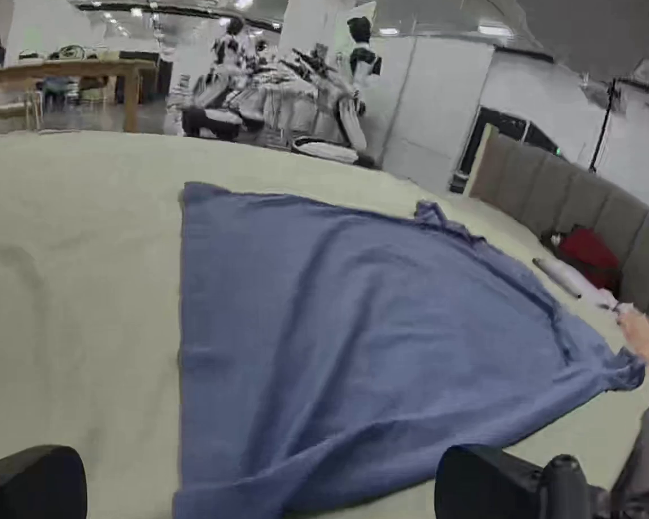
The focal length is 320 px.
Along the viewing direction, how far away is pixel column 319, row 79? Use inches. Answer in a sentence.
Pixel column 319, row 79 has a depth from the camera of 94.3 inches.

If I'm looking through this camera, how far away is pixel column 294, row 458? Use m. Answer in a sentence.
Pixel column 294, row 458 appears at a camera distance of 0.139 meters.

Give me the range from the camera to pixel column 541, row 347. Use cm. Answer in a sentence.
The range from the camera to pixel column 541, row 347 is 33.9 centimeters.

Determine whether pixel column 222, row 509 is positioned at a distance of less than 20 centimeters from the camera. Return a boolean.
true

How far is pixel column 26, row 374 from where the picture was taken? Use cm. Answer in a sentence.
The distance between the lens and pixel column 26, row 374 is 12.3 centimeters.

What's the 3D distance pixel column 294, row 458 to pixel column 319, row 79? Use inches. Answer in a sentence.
The Euclidean distance from pixel column 294, row 458 to pixel column 319, row 79 measures 108.2 inches.

